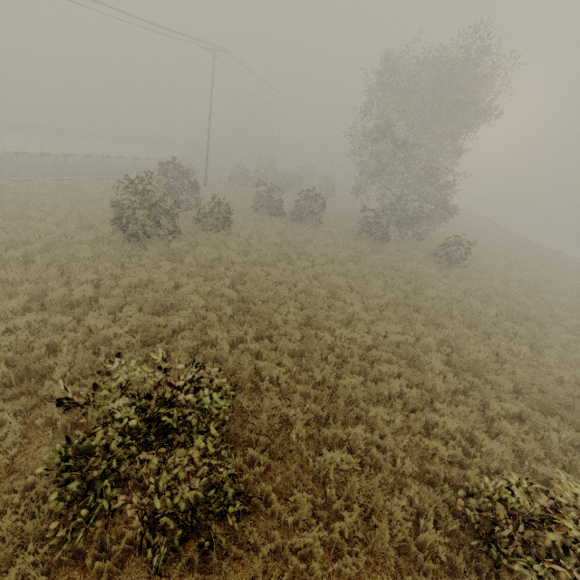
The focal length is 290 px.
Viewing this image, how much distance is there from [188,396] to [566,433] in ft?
32.6

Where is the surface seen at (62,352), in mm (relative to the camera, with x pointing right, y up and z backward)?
(-5905, -1615, -7543)

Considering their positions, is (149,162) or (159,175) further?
(149,162)

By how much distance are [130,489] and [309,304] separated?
26.4 feet

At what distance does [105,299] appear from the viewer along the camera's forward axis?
10.1 metres

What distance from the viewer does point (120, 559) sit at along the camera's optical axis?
14.1 ft

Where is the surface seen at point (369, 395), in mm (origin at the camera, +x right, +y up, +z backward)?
(2133, -2840, -7801)

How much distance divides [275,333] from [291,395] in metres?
2.51

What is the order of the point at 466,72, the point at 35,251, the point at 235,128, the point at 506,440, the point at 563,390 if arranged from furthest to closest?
the point at 235,128, the point at 466,72, the point at 35,251, the point at 563,390, the point at 506,440

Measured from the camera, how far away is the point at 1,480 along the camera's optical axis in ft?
16.4

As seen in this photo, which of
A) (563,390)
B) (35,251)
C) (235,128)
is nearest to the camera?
(563,390)

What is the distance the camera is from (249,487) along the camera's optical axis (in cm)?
538

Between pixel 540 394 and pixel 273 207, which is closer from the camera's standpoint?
pixel 540 394

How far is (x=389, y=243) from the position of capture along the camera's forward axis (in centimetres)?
2298

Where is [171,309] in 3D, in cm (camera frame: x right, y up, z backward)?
(-406, -67, -996)

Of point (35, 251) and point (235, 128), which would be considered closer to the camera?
point (35, 251)

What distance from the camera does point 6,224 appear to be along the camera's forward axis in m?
13.7

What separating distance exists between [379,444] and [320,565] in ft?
8.78

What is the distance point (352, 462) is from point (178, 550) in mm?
3608

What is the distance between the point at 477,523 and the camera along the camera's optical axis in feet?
17.9
